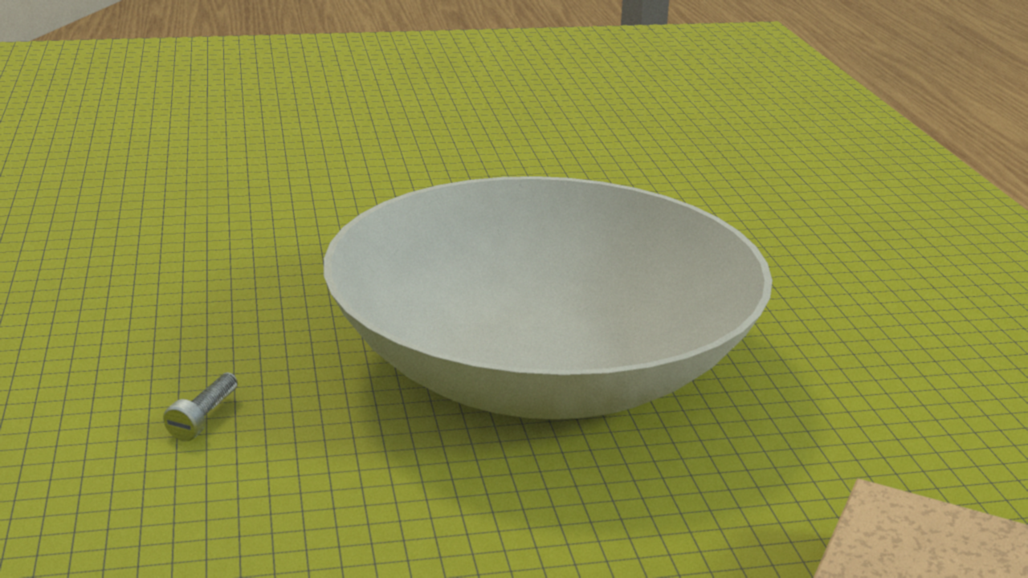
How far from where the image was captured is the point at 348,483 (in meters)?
0.49

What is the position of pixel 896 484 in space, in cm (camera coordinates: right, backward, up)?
(14.3, -50.6, -7.3)

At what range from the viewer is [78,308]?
0.61 metres

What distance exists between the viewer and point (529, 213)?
0.63 metres

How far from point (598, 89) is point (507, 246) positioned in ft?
1.00

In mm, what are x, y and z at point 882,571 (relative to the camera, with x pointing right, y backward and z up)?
(114, -417, -87)

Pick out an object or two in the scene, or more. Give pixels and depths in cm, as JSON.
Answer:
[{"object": "bowl", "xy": [546, 292], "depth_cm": 62.1}]

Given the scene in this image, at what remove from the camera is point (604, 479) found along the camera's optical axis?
0.50 m

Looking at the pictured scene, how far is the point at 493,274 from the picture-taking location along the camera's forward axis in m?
0.62

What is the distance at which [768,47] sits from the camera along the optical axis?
1.00 m

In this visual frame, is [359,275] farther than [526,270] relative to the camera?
No

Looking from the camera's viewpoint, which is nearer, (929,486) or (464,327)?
(929,486)

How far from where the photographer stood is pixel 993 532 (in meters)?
0.44

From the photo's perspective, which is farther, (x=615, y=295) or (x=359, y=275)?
(x=615, y=295)

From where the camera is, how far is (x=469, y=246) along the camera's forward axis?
2.048 ft

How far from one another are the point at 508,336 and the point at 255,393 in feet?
0.37

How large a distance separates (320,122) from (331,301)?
239 millimetres

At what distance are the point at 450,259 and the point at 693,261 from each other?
0.361 feet
